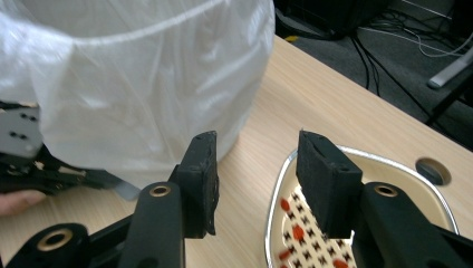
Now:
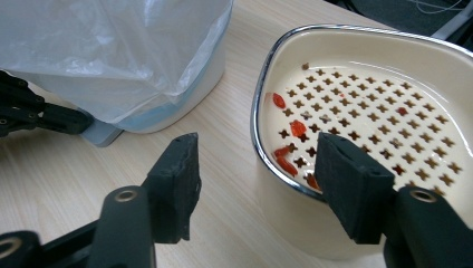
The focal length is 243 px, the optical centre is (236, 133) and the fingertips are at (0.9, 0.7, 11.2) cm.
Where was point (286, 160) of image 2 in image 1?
[287, 261]
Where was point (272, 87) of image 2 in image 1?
[281, 192]
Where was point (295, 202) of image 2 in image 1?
out of view
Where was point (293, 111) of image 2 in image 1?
[296, 215]
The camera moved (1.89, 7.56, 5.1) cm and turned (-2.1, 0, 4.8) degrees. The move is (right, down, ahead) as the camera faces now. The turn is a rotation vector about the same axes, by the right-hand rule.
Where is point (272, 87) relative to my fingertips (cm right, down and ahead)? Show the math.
Match in image 1: (281, 192)
Lens distortion: small
Corrected for the turn = (281, 192) rotated by (2.1, 0, -4.8) degrees = (285, 179)
Shift in y = 179 - 87 = 92 px
Pixels from centre = 179 - 133 = 46 px
Depth = (focal length × move down - pixels from centre × move ahead) / shift = (243 × 7.56 - 46 × 5.1) / 92 = (1837.08 - 234.6) / 92 = 1602.48 / 92 = 17.4 cm
Right of the camera = (x - centre x) × depth / focal length = (272 - 236) × 17.4 / 243 = 2.6 cm
Down from the camera = (y - centre y) × depth / focal length = (87 - 133) × 17.4 / 243 = -3.3 cm
From the fingertips = (right, down, depth) - fingertips = (2.6, -3.3, 17.4) - (0.9, 0.7, 11.2) = (1.7, -4.0, 6.2) cm
If I closed now, would that point be between the fingertips? no
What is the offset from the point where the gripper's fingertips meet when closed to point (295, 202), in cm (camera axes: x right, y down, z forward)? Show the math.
Match in image 1: out of view, so can't triangulate
Depth ≈ 12.0 cm
Right of the camera = (x - centre x) × depth / focal length = (295 - 236) × 12.0 / 243 = 2.9 cm
Down from the camera = (y - centre y) × depth / focal length = (202 - 133) × 12.0 / 243 = 3.4 cm
From the fingertips = (right, down, depth) - fingertips = (2.9, 3.4, 12.0) - (0.9, 0.7, 11.2) = (2.0, 2.7, 0.8) cm
If I closed now, would that point be between the fingertips? no
